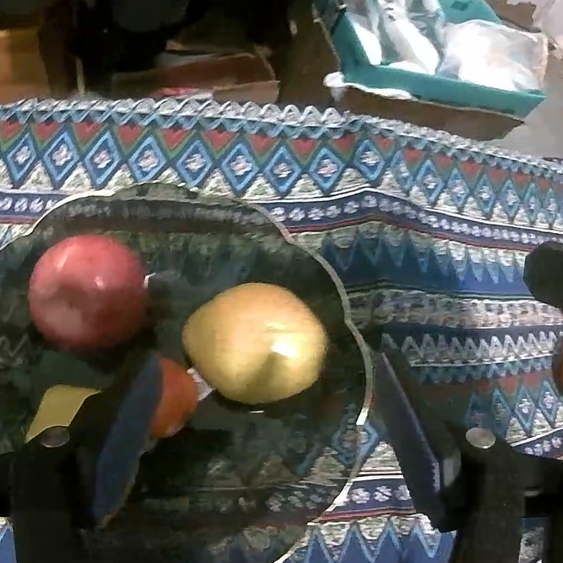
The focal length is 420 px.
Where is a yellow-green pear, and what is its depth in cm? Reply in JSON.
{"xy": [259, 341], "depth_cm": 21.1}
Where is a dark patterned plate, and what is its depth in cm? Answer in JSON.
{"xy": [234, 490], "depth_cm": 22.7}
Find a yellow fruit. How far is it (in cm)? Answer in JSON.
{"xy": [57, 406], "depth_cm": 19.0}
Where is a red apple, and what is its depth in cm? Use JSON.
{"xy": [89, 292], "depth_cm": 21.0}
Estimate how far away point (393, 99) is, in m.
0.489
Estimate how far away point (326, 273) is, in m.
0.246
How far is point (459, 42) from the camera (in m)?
0.509
